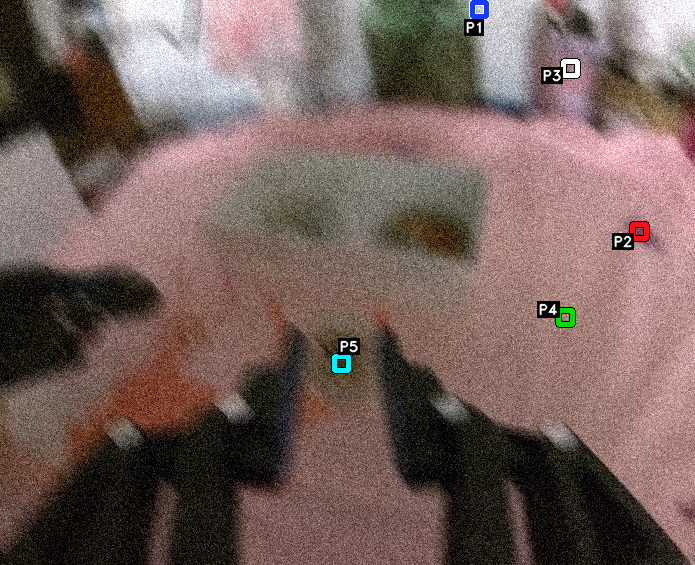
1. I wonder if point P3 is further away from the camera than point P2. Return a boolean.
True
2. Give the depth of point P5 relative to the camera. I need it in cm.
About 12.2 cm.
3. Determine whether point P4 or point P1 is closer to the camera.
Point P4.
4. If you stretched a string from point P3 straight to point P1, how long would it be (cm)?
About 12.4 cm.
